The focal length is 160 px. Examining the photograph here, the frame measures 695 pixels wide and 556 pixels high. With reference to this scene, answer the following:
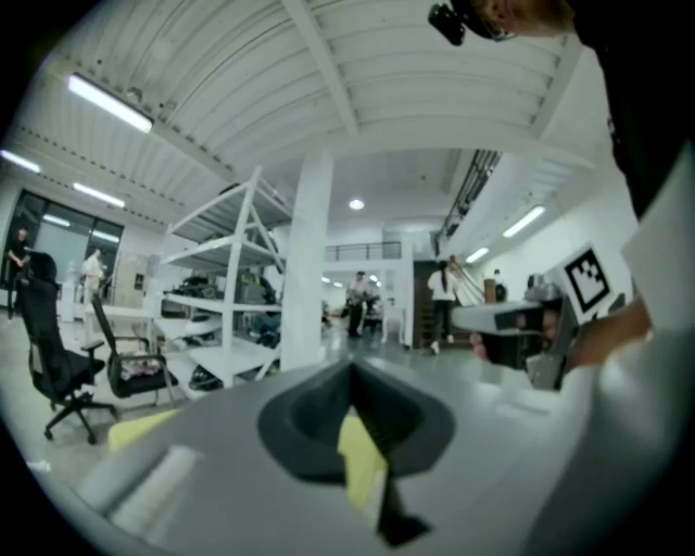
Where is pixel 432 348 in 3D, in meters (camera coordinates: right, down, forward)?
(1.458, 1.207, 2.559)

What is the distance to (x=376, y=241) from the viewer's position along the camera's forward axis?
297.40 inches

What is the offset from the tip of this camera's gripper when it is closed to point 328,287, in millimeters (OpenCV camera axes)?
(-997, 323, 7521)

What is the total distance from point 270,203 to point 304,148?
950mm

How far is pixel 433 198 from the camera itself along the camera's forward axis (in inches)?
240.95

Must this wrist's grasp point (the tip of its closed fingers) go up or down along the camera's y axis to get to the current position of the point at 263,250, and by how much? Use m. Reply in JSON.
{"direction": "up", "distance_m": 0.267}

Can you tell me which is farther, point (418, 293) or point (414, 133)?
point (418, 293)

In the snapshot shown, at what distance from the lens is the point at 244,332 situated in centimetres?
309.2

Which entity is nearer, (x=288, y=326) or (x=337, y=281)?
(x=288, y=326)

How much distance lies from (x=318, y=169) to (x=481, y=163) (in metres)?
3.345

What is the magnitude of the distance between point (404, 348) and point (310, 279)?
7.923ft

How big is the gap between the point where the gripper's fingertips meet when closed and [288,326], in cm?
119.3

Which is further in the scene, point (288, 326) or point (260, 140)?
point (260, 140)

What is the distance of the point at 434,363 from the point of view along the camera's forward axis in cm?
195.1

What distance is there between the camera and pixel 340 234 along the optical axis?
7964 mm

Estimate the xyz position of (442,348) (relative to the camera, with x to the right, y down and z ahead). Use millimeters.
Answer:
(1759, 1304, 2715)

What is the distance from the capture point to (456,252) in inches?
185.09

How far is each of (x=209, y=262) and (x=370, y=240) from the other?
6871 millimetres

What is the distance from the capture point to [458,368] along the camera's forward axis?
5.480 feet

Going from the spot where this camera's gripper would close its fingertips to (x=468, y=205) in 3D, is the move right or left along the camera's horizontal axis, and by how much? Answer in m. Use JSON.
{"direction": "right", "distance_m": 3.259}

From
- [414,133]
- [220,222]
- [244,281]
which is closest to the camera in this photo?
[244,281]

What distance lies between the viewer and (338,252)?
7880 mm

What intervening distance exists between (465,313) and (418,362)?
7.807 feet

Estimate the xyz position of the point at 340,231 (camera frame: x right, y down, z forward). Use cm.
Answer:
(-45.3, -238.5, 798.7)

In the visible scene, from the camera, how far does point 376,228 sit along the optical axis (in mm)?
7631

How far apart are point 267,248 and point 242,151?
5.382 ft

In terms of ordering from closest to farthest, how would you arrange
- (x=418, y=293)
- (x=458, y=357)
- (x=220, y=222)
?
1. (x=220, y=222)
2. (x=458, y=357)
3. (x=418, y=293)
